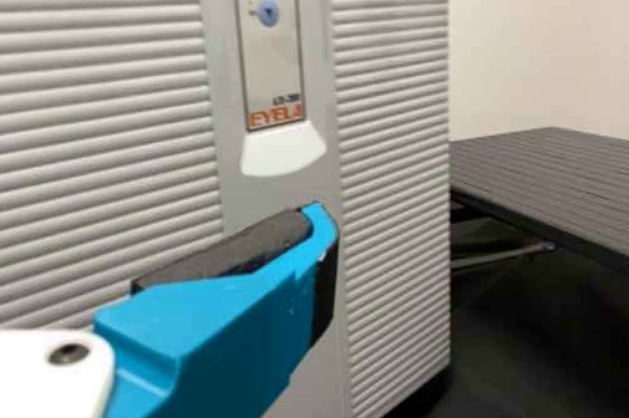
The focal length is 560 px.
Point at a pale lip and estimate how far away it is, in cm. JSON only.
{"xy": [282, 149], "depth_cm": 27.5}
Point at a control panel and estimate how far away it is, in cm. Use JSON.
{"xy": [269, 42], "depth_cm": 26.4}
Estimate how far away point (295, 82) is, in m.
0.28
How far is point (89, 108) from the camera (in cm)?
21.8
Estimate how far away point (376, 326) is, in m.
0.33
